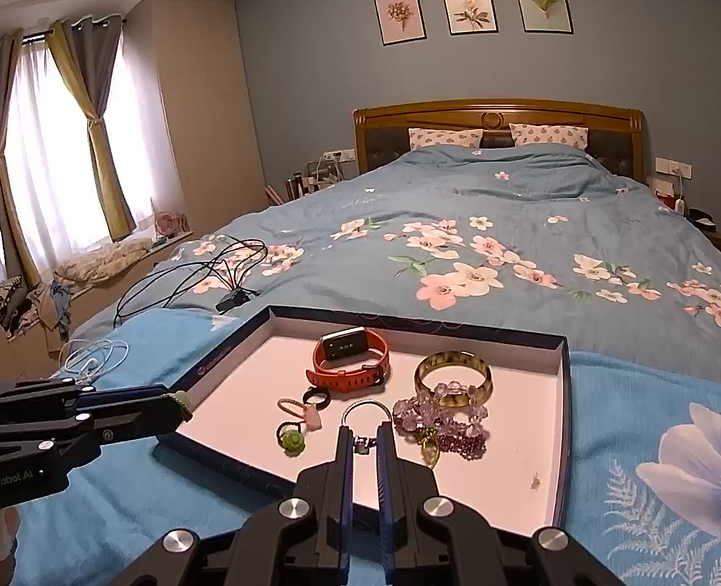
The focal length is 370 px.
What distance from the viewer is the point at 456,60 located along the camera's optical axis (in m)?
1.912

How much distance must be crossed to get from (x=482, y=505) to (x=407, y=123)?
232.0cm

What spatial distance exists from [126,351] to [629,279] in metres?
0.888

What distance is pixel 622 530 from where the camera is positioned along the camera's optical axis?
0.139 meters

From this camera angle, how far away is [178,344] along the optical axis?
41.0cm

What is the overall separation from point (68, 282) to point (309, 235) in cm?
165.9

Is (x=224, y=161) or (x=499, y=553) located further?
(x=224, y=161)

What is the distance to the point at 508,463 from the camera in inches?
8.05

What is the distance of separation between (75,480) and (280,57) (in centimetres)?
297.9

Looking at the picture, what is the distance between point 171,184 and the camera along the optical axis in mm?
2297

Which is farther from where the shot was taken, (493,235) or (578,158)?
(578,158)

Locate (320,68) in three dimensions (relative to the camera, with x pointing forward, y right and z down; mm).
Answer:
(2327, -282, -1640)

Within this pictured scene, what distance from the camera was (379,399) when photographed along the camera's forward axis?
281mm

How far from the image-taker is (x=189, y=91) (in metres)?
2.184

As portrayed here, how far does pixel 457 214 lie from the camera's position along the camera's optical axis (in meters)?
0.932

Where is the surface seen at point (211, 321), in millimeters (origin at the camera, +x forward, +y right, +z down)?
(455, -193, 33)

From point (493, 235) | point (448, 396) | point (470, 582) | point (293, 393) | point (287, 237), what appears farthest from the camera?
point (287, 237)
